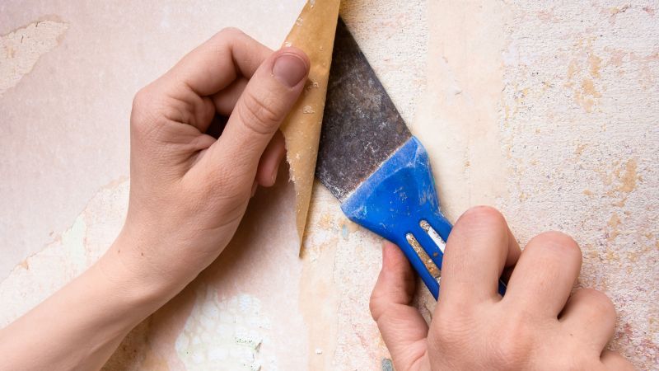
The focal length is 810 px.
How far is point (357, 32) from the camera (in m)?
0.415
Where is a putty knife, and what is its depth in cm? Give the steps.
Location: (378, 162)
Edges: (338, 21), (437, 293)
Apparent span = sqrt((437 - 338)^2 + (293 - 21)^2) = 289 px
True span: about 14.3 cm
Depth = focal length * true span / apparent span = 810 * 14.3 / 289 = 40.1 cm
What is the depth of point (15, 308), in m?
0.472
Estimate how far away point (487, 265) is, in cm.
35.7
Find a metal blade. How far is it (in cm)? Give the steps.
Location: (355, 120)
Edges: (342, 201), (343, 23)
Apparent span = sqrt((343 - 342)^2 + (201 - 23)^2) = 178 px
True span: about 8.8 cm
Depth = focal length * true span / apparent span = 810 * 8.8 / 178 = 40.0 cm
